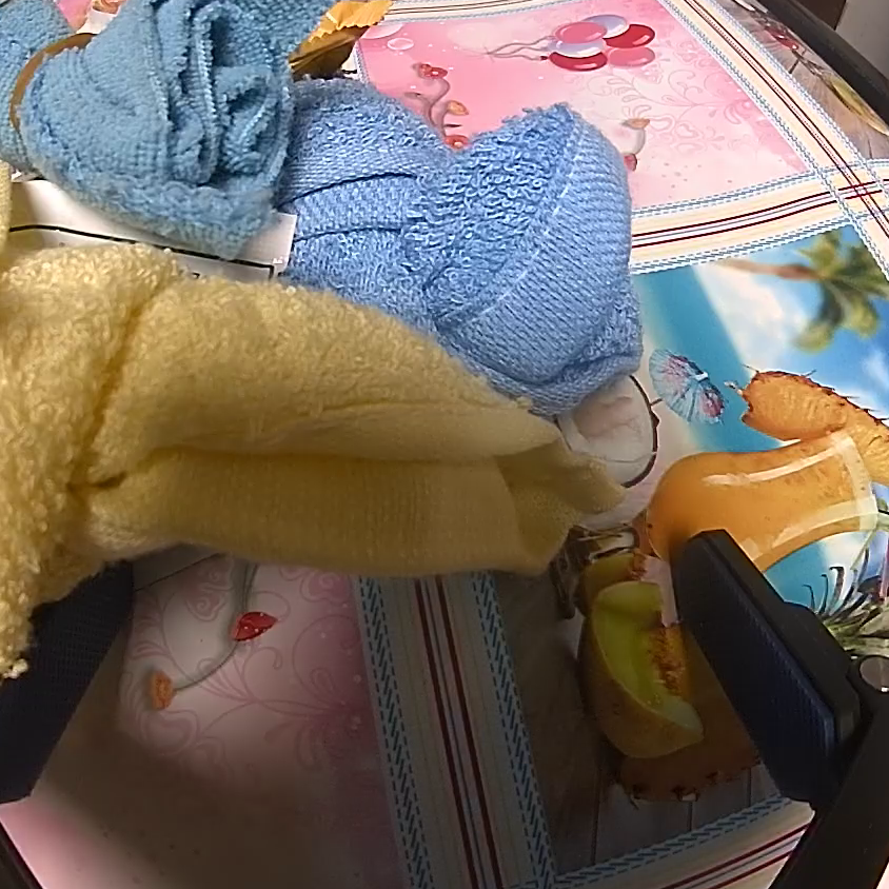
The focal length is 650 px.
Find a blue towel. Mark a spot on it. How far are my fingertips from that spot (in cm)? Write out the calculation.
Where the fingertips would meet: pixel (410, 527), depth ≈ 12.9 cm
Blue towel: pixel (330, 183), depth ≈ 10.8 cm
Ahead = object depth - fingertip depth = 10.8 - 12.9 = -2.1 cm
Right of the fingertips ≈ -1.4 cm
Down from the fingertips ≈ -6.5 cm
Straight-line distance = √(ahead² + right² + down²) = √((-2.1)² + (-1.4)² + (-6.5)²) = 7.0 cm
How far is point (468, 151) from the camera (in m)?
0.107
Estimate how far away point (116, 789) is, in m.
0.086
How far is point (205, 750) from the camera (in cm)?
9.2
